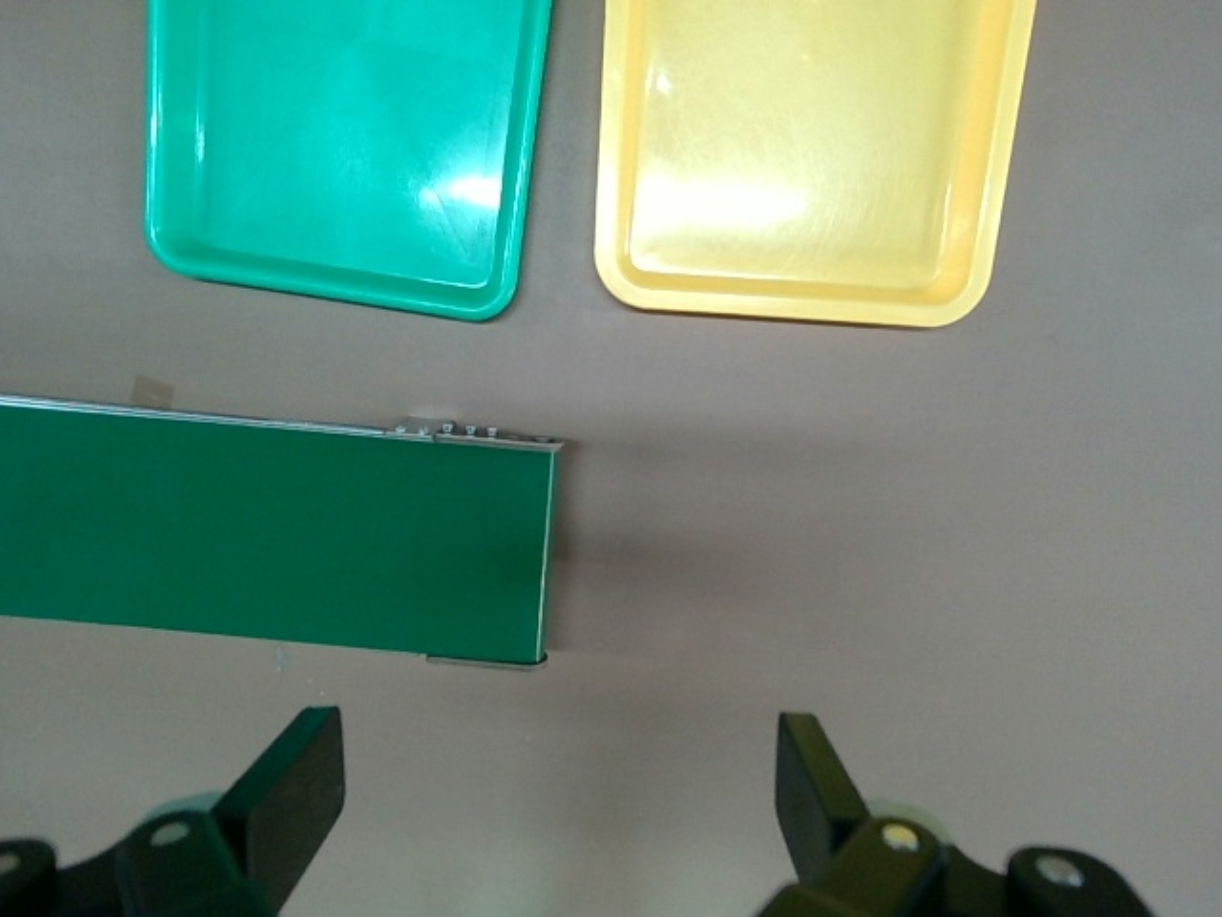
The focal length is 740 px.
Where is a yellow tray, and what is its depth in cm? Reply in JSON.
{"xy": [812, 155], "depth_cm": 49.8}
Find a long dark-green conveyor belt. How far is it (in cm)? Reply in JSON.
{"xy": [268, 545], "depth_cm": 49.0}
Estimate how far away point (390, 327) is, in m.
0.527
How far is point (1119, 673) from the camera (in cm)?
57.5
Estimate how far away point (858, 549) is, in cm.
55.7
